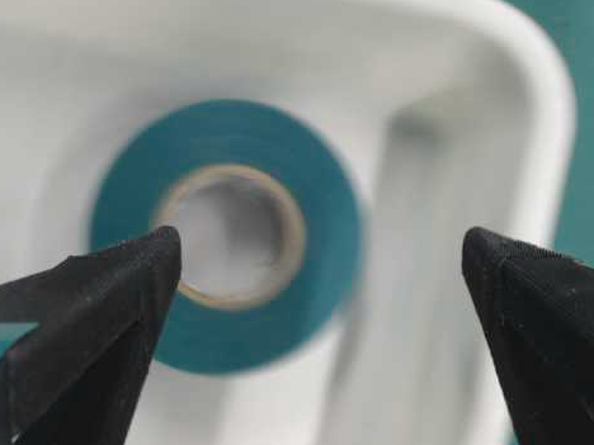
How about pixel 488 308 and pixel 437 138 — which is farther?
pixel 437 138

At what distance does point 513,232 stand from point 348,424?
7.1cm

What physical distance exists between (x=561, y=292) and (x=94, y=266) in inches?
2.89

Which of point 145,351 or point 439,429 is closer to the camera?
point 145,351

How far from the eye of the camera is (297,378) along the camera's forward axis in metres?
0.218

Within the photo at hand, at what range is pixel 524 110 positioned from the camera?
192 mm

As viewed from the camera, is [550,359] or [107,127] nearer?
[550,359]

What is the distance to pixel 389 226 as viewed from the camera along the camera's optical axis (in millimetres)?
223

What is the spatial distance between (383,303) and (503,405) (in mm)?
54

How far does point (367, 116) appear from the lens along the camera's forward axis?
0.740 feet

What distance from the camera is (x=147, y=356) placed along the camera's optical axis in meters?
0.148

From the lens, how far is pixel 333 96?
22.5 centimetres

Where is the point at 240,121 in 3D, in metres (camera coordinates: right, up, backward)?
(-0.015, 0.027, -0.211)

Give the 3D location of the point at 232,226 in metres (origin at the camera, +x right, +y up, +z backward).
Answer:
(-0.018, -0.001, -0.222)

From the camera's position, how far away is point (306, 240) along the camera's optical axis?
20.6 cm

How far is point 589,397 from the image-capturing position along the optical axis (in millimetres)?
105

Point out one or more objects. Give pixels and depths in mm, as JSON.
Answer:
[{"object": "teal roll", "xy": [229, 233], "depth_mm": 221}]
